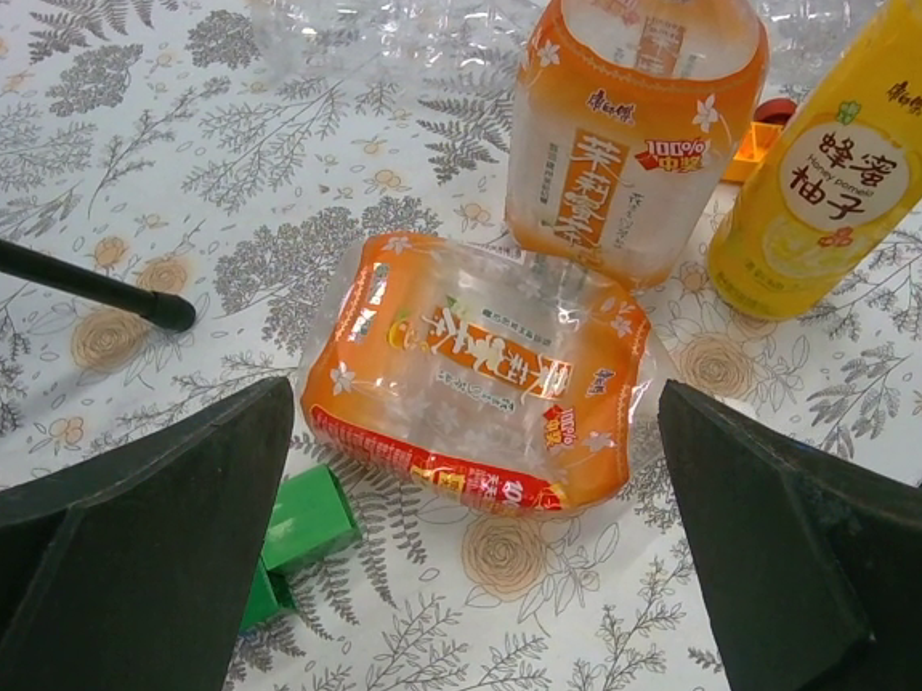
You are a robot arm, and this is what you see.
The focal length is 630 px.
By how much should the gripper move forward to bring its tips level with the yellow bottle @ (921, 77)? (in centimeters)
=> 11.7 cm.
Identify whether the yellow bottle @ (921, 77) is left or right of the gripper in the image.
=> Right.
